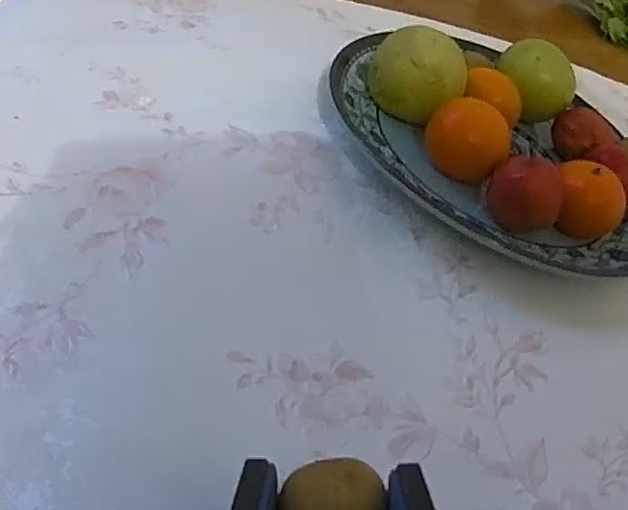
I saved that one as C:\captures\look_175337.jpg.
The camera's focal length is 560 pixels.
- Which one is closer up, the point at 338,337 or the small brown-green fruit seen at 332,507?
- the small brown-green fruit seen at 332,507
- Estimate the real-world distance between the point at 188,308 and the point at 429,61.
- 140 millimetres
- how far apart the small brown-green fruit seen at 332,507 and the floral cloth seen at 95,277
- 101 millimetres
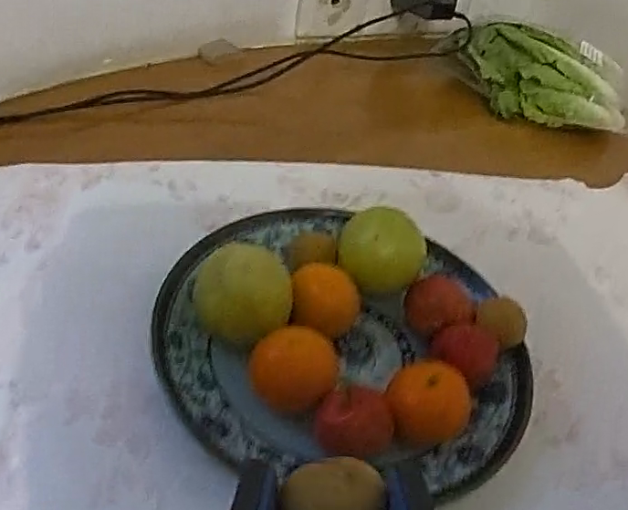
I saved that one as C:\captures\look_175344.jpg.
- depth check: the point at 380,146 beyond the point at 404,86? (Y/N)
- N
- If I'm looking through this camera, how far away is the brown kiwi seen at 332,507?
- 105 millimetres
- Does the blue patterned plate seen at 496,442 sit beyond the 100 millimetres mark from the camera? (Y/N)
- Y
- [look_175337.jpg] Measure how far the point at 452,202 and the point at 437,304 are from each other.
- 49 millimetres
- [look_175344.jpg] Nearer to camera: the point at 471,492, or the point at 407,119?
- the point at 471,492
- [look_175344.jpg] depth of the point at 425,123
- 475 millimetres
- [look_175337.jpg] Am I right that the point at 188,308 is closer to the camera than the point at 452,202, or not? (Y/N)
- Y
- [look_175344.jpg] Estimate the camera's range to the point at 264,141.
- 409 millimetres
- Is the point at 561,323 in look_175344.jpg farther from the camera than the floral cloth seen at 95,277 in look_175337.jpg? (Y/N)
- Y
